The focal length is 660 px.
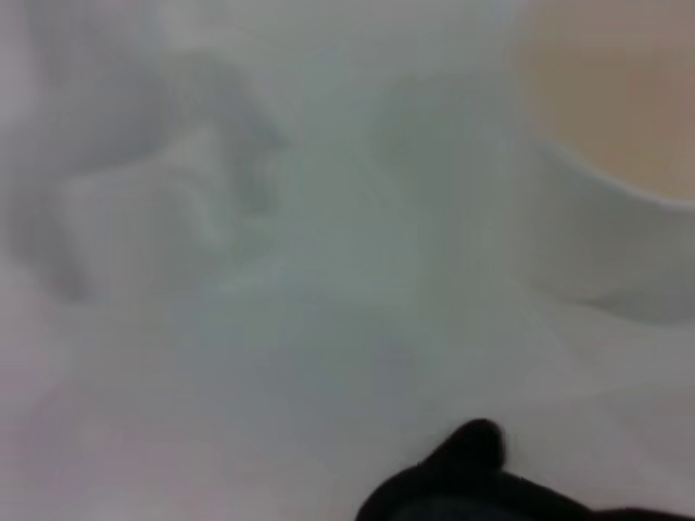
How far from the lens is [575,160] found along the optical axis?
0.884ft

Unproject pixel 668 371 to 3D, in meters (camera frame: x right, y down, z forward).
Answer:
(0.110, 0.039, 0.234)

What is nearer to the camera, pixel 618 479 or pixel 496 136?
pixel 618 479

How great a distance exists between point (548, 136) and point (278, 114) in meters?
0.113

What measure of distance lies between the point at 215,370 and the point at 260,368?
15 millimetres

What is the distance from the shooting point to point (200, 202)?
10.07 inches

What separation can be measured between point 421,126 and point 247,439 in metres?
0.143

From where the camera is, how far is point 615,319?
0.241 m

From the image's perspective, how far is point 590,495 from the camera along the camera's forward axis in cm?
21.6

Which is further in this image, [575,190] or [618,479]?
[575,190]

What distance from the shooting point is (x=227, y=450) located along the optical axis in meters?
0.217

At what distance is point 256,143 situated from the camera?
0.882 feet

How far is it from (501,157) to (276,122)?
9.4 cm

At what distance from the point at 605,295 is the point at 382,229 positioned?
8.6 cm

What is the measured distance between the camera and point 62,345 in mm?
230

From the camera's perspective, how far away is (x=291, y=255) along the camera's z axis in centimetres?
24.8

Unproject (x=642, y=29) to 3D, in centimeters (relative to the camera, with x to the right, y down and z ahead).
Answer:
(13.0, -10.5, 30.1)

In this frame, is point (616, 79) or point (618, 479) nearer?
point (618, 479)

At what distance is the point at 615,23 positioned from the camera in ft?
0.991

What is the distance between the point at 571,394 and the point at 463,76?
0.463ft

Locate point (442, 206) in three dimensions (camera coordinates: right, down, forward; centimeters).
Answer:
(3.4, -2.2, 25.9)
